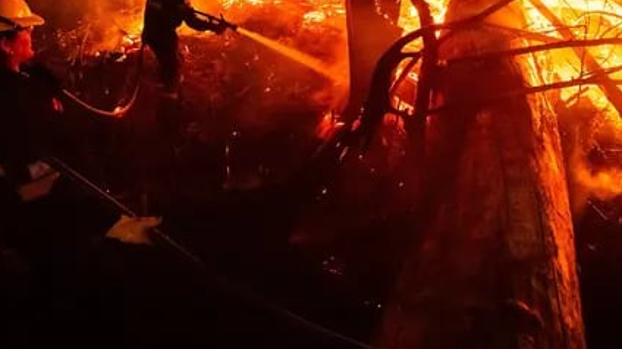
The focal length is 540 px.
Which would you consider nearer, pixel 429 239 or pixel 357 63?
pixel 429 239

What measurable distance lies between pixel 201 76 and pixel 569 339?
5.09 metres

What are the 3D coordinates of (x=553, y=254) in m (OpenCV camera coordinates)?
(1.19, 0.39, 2.65)

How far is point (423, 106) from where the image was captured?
11.3ft

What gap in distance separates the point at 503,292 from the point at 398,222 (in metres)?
1.75

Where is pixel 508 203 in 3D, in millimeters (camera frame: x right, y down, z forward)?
(1036, 149, 2827)

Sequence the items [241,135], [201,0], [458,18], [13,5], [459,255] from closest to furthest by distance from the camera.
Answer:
[459,255] → [13,5] → [458,18] → [241,135] → [201,0]

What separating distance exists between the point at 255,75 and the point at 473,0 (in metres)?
2.68

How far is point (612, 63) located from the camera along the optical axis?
16.3 ft

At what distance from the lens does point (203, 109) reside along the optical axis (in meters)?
5.87

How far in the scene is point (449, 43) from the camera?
13.9 ft

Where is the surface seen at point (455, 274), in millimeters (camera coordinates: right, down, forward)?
(673, 465, 2536)

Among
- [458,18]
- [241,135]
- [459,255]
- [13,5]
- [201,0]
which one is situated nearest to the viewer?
[459,255]

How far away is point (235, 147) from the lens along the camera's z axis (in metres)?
5.29

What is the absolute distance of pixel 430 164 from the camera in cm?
356

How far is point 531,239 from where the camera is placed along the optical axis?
264 centimetres

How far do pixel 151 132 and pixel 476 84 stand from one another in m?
3.41

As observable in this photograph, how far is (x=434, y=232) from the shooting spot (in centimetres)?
288

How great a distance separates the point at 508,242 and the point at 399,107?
2.19m

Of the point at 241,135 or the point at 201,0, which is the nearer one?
the point at 241,135

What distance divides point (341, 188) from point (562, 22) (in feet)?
8.43

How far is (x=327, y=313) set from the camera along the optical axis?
3789 mm
